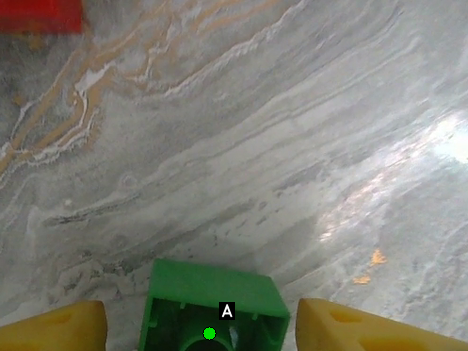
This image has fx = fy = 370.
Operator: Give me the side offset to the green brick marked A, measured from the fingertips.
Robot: 0.2 centimeters right.
